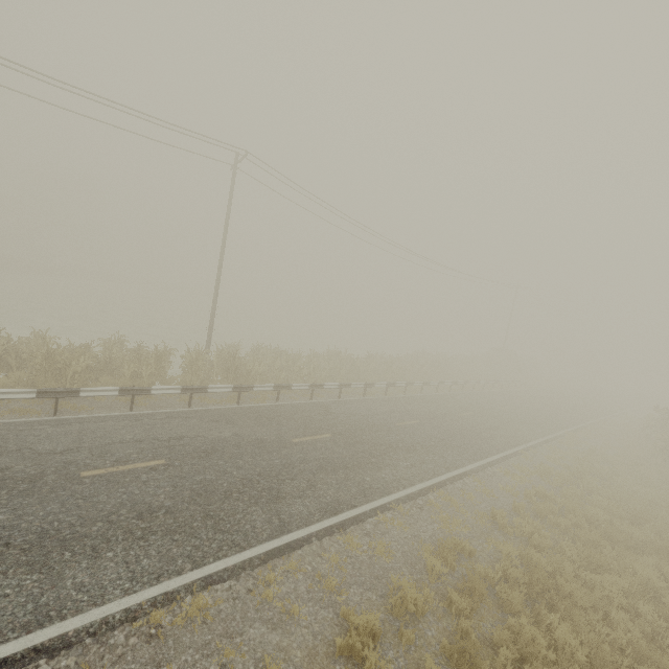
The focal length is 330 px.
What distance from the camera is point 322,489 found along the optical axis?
9.12 metres

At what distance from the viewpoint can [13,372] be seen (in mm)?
12367

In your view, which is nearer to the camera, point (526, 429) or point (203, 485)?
point (203, 485)

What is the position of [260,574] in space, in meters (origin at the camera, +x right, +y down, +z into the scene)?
(-1.37, 4.46, 6.22)

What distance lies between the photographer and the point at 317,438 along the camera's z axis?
39.8ft

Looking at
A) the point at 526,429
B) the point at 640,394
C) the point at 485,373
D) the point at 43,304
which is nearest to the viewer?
the point at 526,429

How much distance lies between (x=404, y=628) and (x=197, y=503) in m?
4.80

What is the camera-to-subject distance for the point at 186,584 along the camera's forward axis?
5652 millimetres

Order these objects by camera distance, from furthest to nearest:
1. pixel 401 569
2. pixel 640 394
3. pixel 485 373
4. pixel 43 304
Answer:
pixel 640 394 → pixel 485 373 → pixel 43 304 → pixel 401 569

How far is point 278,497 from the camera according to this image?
8.38 m

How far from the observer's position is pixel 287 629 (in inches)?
213

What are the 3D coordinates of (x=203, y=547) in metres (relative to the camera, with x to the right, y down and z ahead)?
(-2.52, 4.09, 6.43)

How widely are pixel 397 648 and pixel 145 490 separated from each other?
5889mm

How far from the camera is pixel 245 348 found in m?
28.7

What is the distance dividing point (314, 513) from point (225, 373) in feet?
31.7

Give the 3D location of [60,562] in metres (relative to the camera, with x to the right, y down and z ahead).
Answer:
(-4.49, 3.73, 5.47)

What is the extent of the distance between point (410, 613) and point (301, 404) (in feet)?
33.7

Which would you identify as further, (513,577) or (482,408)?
(482,408)

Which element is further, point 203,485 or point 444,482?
point 444,482

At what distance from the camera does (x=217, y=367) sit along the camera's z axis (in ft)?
54.5
